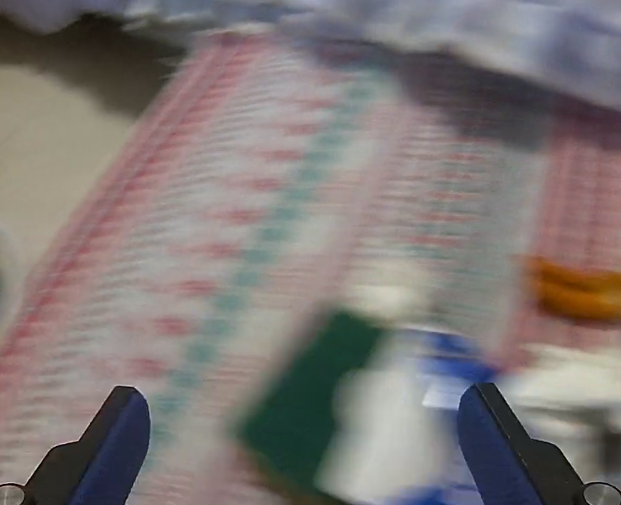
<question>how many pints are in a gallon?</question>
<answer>eight pints</answer>
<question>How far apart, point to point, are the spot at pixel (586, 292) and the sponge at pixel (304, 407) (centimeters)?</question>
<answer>About 16.0 cm.</answer>
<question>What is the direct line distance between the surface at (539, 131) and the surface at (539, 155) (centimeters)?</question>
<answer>About 2.5 cm.</answer>
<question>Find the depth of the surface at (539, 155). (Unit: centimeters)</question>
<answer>Maybe 30.8 cm.</answer>
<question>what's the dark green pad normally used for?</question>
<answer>scrubbing things clean</answer>
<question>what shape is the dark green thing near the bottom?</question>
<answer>roughly rectangular</answer>
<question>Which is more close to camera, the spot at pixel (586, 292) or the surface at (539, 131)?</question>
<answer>The spot at pixel (586, 292), it seems.</answer>
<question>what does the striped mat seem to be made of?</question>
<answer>it looks like woven fabric.</answer>
